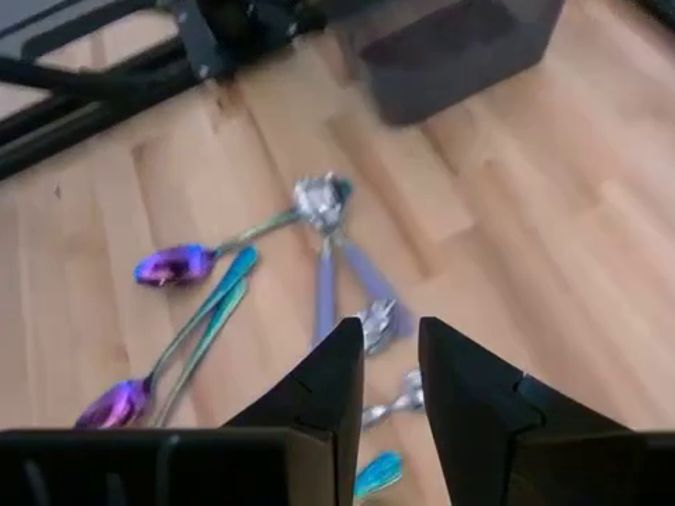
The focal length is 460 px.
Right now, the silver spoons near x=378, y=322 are 244 mm from the gripper tips.
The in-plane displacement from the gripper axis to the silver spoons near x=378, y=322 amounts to 8 mm right and 116 mm down.
